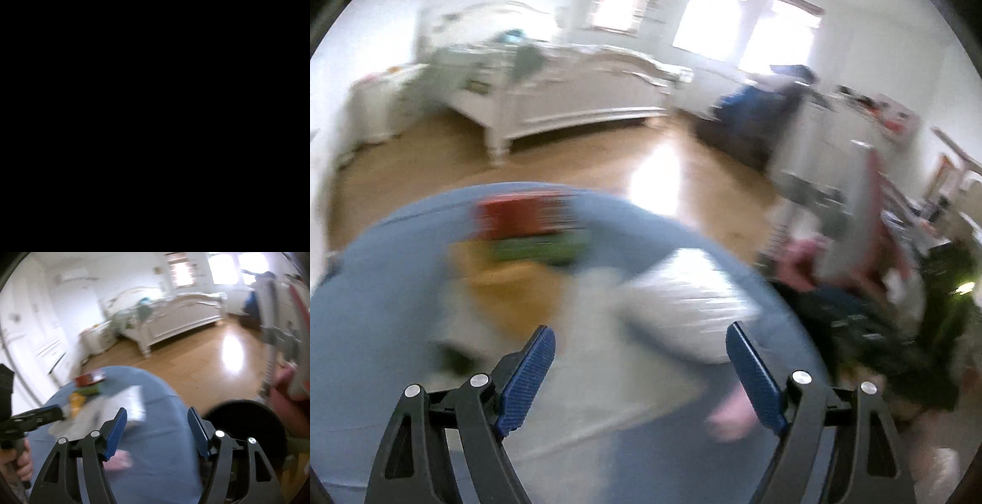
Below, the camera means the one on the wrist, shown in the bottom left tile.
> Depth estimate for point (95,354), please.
approximately 2464 mm
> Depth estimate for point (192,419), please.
approximately 97 mm
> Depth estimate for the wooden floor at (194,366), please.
approximately 1182 mm
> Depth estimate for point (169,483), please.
approximately 100 mm
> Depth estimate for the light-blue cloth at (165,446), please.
approximately 141 mm
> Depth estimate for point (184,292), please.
approximately 3040 mm
